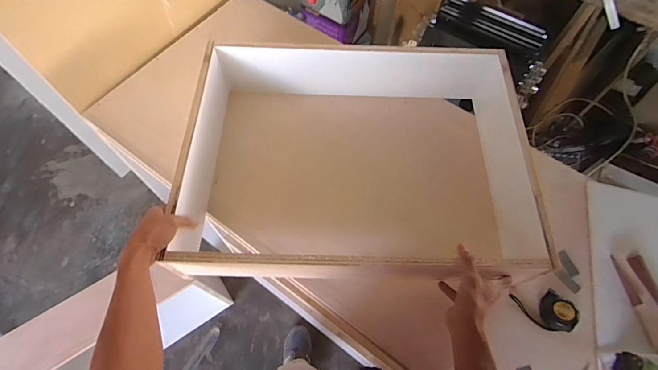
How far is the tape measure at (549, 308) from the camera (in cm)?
67.1
